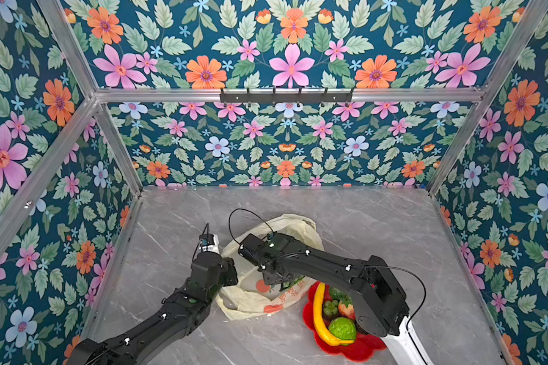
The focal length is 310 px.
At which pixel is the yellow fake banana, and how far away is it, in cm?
(325, 332), 81.8 cm
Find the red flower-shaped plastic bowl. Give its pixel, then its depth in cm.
(364, 346), 82.7 cm
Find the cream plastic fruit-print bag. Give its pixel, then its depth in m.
(252, 297), 0.877 m
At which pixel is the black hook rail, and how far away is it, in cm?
(227, 98), 94.4 cm
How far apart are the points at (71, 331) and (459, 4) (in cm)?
135.0
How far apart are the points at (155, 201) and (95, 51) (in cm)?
53.1
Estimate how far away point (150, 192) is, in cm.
122.8
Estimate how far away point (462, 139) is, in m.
1.066
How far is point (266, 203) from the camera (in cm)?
118.9
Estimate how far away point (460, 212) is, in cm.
111.4
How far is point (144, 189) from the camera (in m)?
1.257
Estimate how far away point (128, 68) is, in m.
0.898
